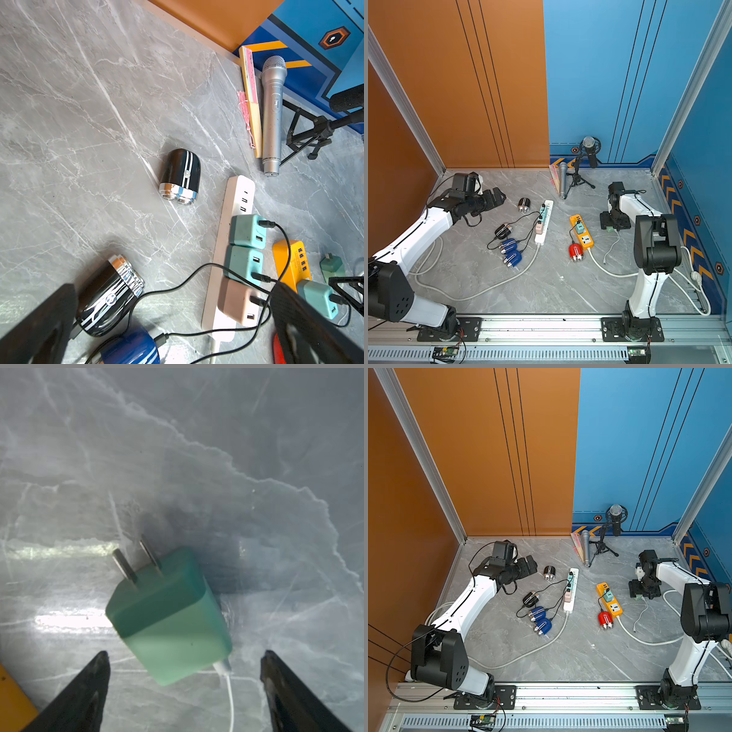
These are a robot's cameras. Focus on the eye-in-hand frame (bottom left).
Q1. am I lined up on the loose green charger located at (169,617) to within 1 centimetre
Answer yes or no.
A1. no

